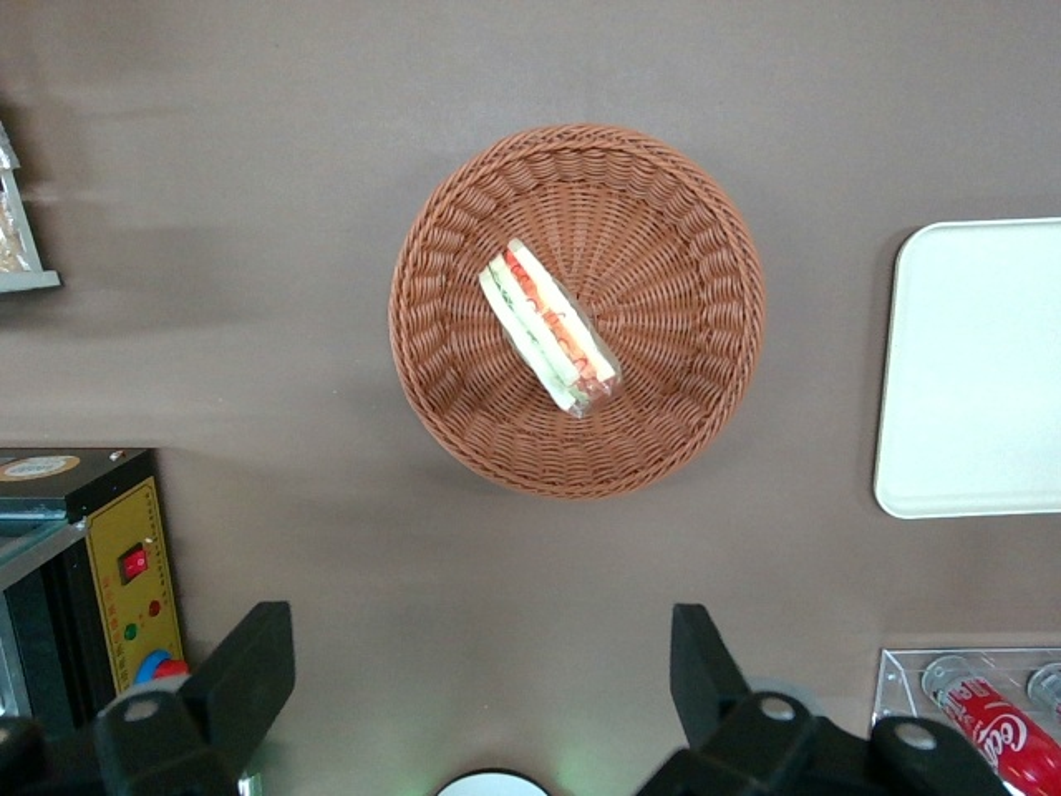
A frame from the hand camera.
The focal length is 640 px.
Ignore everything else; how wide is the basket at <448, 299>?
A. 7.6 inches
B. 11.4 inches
B. 11.4 inches
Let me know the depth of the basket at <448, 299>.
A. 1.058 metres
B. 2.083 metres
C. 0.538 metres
C. 0.538 metres
